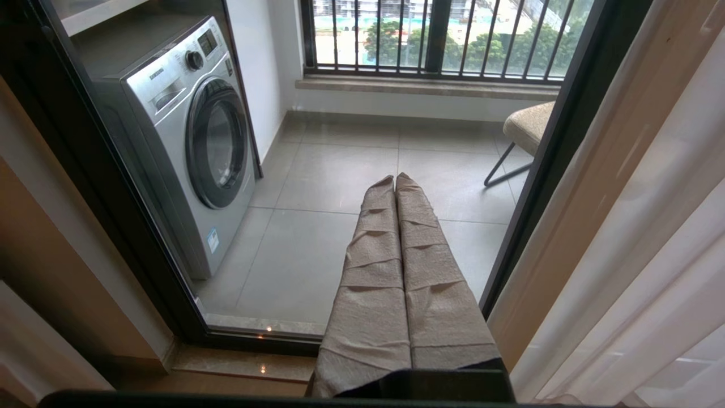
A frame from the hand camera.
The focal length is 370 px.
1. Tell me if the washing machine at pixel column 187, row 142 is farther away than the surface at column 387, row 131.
Nope.
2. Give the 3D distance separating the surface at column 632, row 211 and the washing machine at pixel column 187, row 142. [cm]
111.4 cm.
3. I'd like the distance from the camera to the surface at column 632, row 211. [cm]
52.0 cm.
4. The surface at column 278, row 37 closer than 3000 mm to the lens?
Yep.
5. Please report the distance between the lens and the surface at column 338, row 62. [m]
2.075 m.
